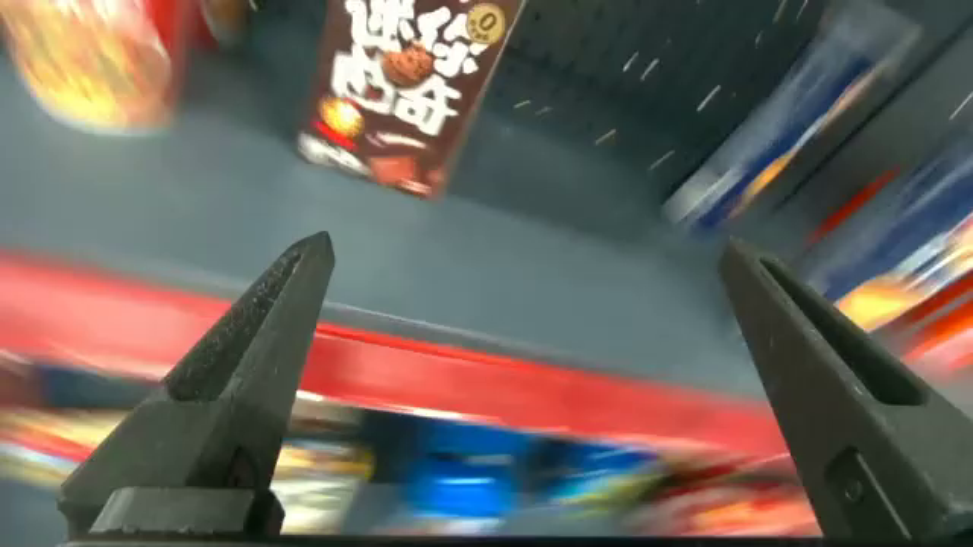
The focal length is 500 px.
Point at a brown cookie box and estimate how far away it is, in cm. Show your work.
Position in the image: (406, 66)
Endpoints: (319, 63), (479, 99)
Apparent size = √((479 - 319)² + (99 - 63)²) = 164 px
Actual size ≈ 8.5 cm
Distance = focal length · actual size / apparent size = 500 · 8.5 / 164 = 25.9 cm
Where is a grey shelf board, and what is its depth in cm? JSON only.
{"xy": [215, 173], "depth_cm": 25.8}
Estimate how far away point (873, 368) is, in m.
0.09
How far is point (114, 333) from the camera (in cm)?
19.3
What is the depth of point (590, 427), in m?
0.29
